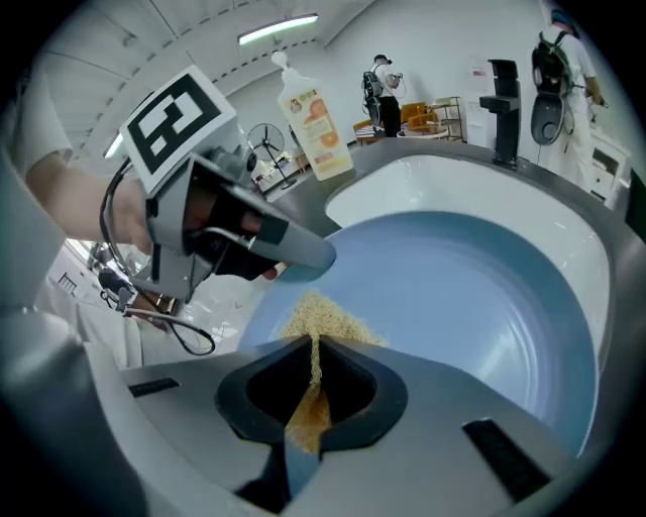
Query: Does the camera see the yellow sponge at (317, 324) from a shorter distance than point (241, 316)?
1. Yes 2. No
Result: 1
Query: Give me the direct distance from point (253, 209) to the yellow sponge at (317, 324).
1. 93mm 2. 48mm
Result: 1
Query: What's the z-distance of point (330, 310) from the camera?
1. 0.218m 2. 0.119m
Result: 2
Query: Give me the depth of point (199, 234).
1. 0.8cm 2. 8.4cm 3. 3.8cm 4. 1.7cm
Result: 2
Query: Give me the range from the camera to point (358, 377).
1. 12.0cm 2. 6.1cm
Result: 2
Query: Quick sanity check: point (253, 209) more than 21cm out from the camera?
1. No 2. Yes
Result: 1
